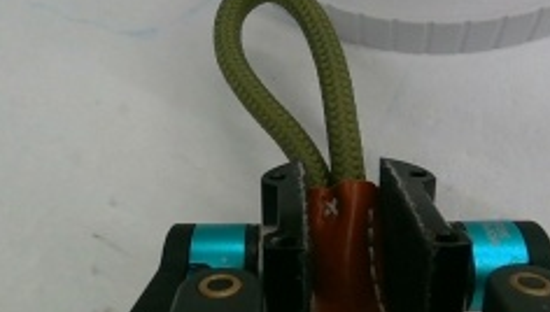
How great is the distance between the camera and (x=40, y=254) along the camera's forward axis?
15.7 cm

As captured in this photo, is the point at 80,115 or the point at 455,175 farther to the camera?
the point at 80,115

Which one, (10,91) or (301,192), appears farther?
(10,91)

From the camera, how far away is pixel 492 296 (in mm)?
68

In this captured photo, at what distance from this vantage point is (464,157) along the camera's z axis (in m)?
0.145

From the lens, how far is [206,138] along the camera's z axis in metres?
0.162

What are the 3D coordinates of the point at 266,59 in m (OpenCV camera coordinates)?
(-0.002, -0.031, 0.169)

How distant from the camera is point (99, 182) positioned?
0.533ft

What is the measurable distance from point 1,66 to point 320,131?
4.69 inches

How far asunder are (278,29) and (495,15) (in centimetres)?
6.7

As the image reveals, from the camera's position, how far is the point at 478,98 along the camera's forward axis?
0.151 m

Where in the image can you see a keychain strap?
[339,245]

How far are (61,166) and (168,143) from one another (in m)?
0.037

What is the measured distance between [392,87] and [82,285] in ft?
0.365

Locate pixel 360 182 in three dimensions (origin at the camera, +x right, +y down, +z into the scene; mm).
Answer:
(17, 6, 103)

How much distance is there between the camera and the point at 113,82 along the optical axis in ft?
0.577

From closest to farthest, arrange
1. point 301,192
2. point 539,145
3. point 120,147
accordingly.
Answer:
point 301,192 → point 539,145 → point 120,147

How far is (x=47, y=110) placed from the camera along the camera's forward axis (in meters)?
0.176
